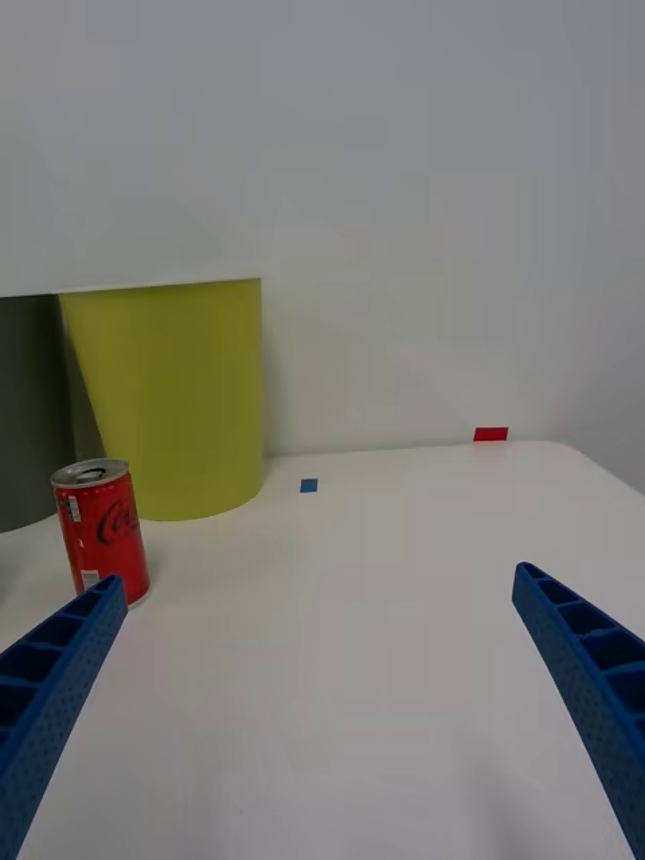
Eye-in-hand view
[INFO] the light green bin seen at 168,393 width, estimated: 16.9 centimetres.
[INFO] farthest of the gray bin seen at 23,410 and the red can seen at 101,528: The gray bin.
